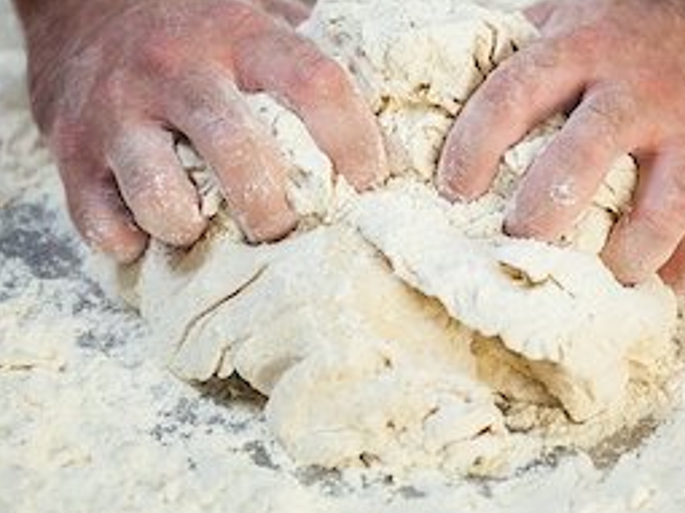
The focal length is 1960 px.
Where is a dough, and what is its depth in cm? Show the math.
Position in the image: (406, 267)
Edges: (304, 25), (514, 465)
Apparent size = √((514 − 304)² + (465 − 25)²) = 488 px
Real size ≈ 22.0 cm
Distance from the camera = focal length × real size / apparent size = 1960 × 22.0 / 488 = 88.4 cm
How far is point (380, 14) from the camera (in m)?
0.94
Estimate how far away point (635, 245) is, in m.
0.92
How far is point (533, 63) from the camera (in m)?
0.94
